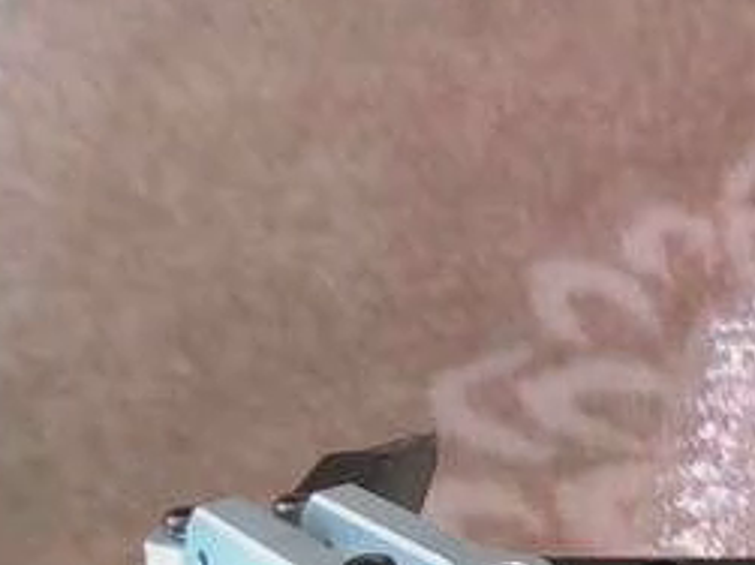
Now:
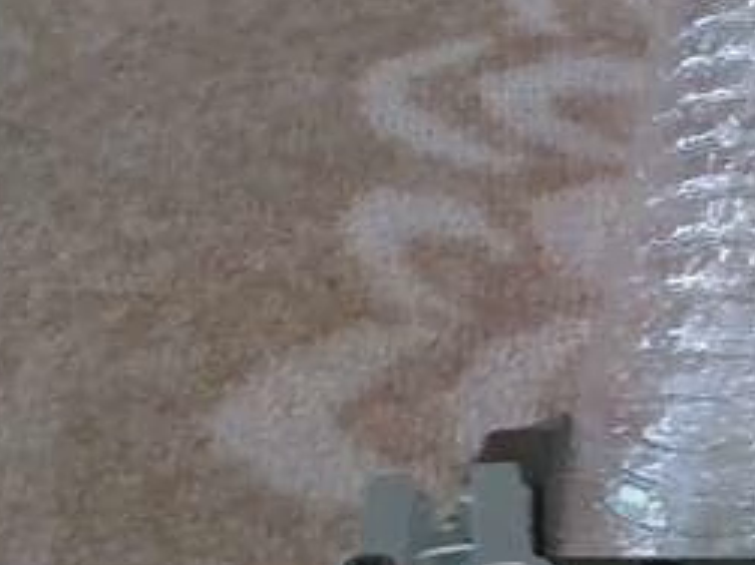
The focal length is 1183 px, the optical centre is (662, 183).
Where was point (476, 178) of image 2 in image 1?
[516, 467]
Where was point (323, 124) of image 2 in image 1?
[403, 426]
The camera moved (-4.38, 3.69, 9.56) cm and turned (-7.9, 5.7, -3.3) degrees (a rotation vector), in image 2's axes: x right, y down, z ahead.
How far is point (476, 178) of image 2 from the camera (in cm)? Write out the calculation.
In image 1: (516, 467)
Lens distortion: small
Corrected for the turn = (516, 467) rotated by (7.9, -5.7, 3.3) degrees = (388, 290)
Parallax in y = 290 − 178 = 112 px
Pixels from centre = 290 − 183 = 107 px
Depth = (focal length × move down − pixels from centre × move ahead) / parallax = (1183 × 3.69 − 107 × 9.56) / 112 = (4365.27 − 1022.92) / 112 = 3342.35 / 112 = 29.8 cm
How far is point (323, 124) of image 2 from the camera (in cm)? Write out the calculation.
In image 1: (403, 426)
Lens distortion: small
Corrected for the turn = (403, 426) rotated by (7.9, -5.7, 3.3) degrees = (273, 245)
Parallax in y = 245 − 124 = 121 px
Pixels from centre = 245 − 183 = 62 px
Depth = (focal length × move down − pixels from centre × move ahead) / parallax = (1183 × 3.69 − 62 × 9.56) / 121 = (4365.27 − 592.72) / 121 = 3772.55 / 121 = 31.2 cm
